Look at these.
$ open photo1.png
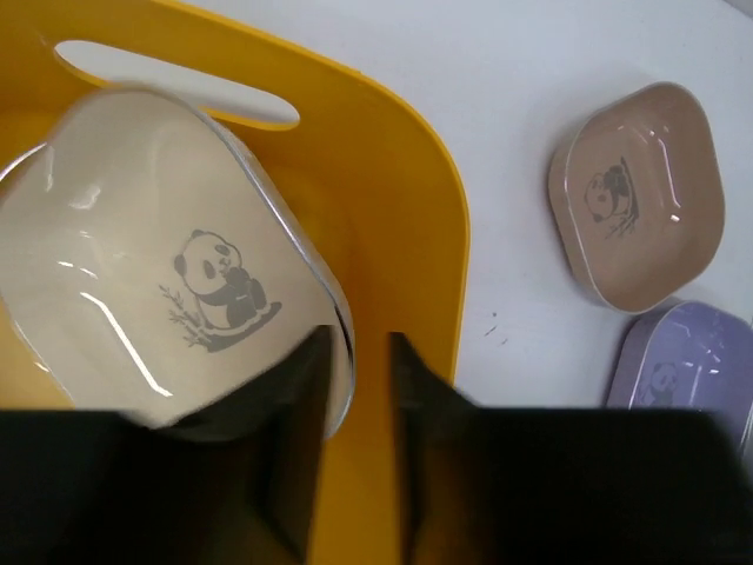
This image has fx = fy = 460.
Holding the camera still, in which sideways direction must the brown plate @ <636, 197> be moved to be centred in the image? left
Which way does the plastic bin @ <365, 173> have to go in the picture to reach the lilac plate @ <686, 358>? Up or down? down
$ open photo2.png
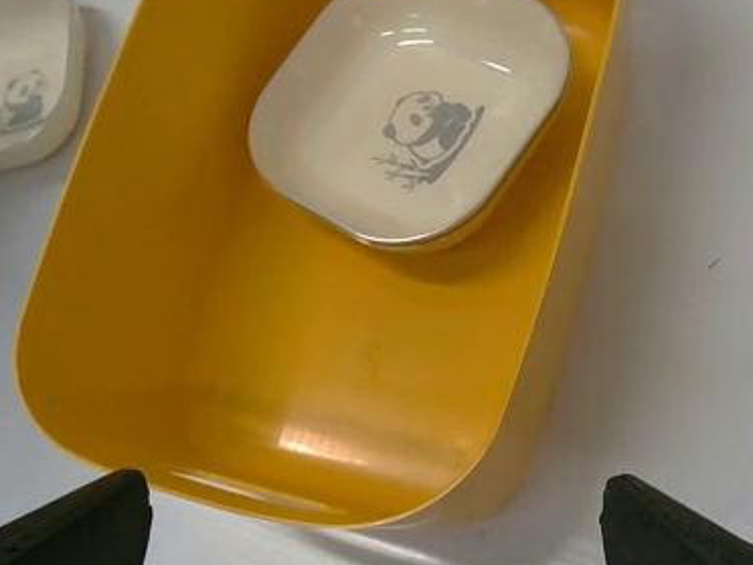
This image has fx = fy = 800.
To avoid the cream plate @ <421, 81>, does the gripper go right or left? left
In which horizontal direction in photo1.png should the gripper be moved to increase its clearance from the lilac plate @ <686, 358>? left
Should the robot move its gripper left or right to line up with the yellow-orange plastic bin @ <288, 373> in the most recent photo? left
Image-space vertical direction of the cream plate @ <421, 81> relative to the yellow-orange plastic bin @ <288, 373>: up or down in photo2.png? up
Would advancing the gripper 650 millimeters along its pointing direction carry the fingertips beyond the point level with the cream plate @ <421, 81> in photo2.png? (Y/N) Y
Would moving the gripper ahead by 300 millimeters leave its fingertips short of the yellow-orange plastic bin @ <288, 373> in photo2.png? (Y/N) N
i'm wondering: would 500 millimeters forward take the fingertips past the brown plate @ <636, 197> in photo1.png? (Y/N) Y
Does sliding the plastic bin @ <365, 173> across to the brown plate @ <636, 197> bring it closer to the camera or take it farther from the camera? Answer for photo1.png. farther
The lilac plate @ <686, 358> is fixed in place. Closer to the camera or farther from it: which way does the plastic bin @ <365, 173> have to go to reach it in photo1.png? farther
